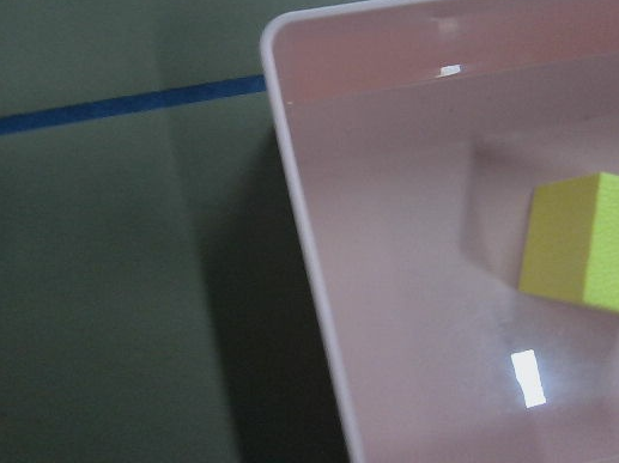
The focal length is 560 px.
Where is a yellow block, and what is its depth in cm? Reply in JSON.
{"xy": [586, 254], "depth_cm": 25.4}
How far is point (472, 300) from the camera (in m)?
0.306
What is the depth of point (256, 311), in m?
0.303
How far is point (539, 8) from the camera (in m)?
0.243
